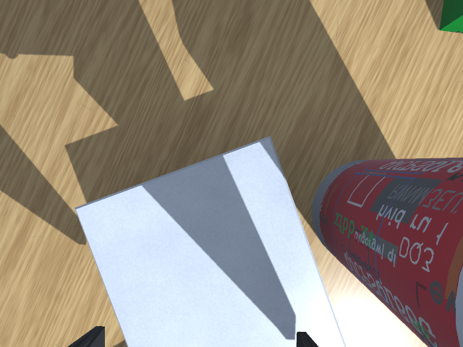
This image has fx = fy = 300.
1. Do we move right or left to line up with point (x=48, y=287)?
Relative to the gripper, point (x=48, y=287) is on the left.
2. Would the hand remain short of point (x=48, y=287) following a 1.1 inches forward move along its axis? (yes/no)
Yes.
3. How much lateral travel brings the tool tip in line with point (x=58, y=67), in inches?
Measured left/right from the fingertips, point (x=58, y=67) sits 3.0 inches left.
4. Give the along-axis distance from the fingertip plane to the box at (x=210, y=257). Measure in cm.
Ignoring sideways offset, the box at (x=210, y=257) is ahead of the fingertips along the gripper's axis by 0.6 centimetres.
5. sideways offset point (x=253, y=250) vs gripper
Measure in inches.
The arm's lateral step to align the jaws with point (x=253, y=250) is 0.8 inches right.
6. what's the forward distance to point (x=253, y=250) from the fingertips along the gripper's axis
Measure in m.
Looking down the gripper's axis, the fingertips are behind point (x=253, y=250) by 0.006 metres.
